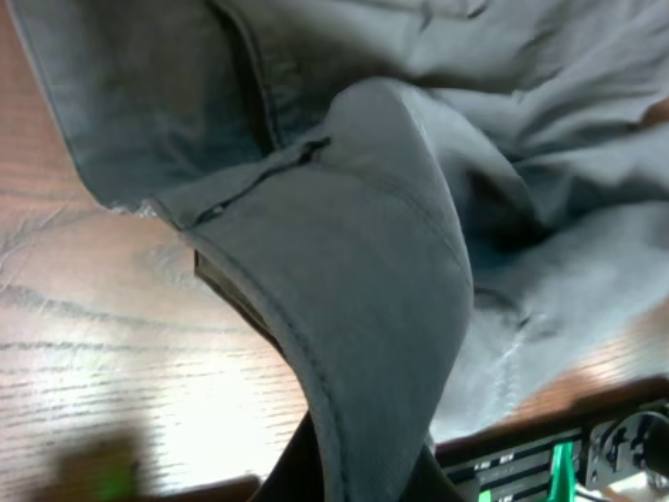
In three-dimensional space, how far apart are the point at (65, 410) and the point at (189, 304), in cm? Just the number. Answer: 8.8
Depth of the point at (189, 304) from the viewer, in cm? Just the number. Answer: 28.6
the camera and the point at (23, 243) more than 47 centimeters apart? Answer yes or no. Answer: No.
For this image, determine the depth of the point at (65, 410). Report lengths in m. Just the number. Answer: 0.266
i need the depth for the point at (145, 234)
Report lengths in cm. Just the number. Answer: 27.1
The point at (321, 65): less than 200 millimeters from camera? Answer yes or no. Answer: No.
